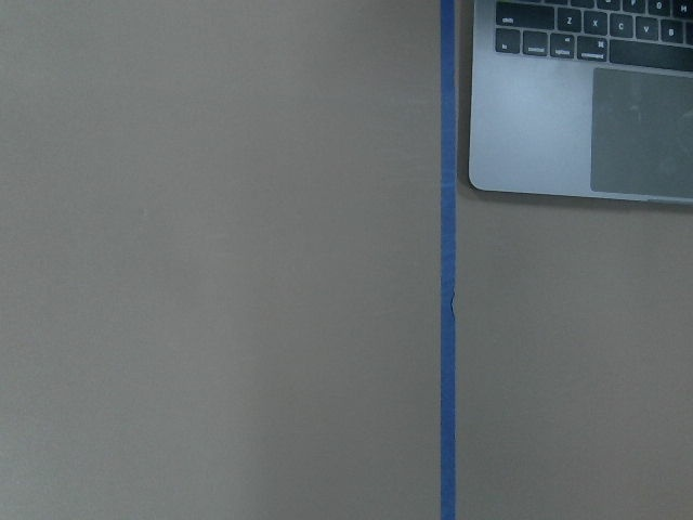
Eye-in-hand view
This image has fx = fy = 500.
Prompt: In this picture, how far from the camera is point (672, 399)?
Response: 34.7 cm.

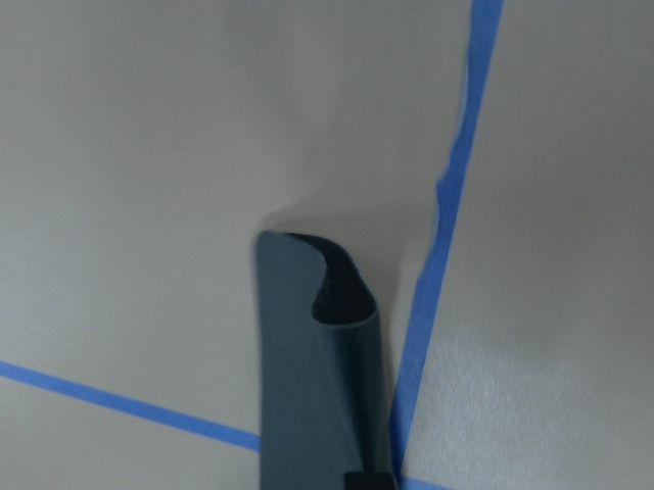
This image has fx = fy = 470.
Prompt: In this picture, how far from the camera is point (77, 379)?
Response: 28.4 cm.

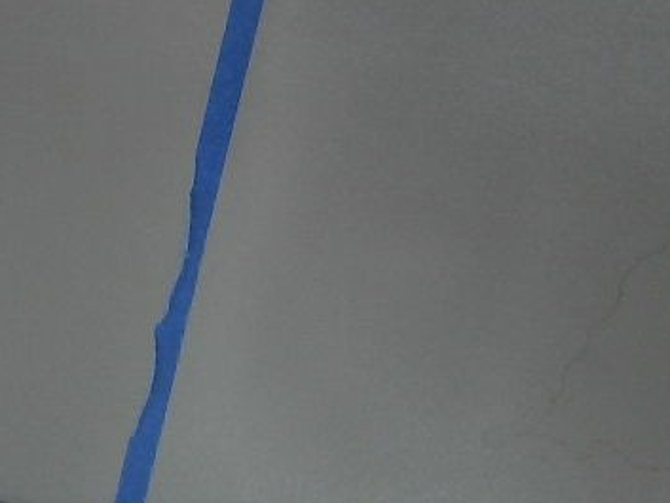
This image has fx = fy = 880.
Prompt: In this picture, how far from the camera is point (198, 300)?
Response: 28.4 cm.

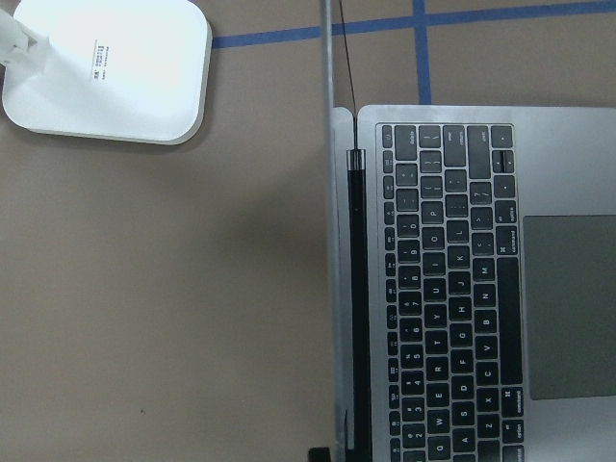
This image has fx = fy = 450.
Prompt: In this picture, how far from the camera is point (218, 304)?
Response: 36.7 cm.

